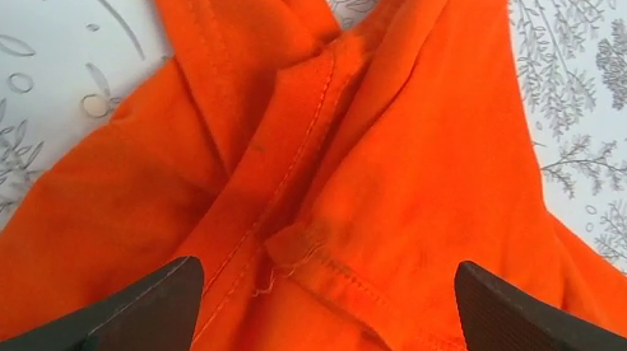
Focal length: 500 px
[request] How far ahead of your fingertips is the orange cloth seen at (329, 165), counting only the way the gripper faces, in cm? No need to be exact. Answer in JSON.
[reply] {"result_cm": 5}
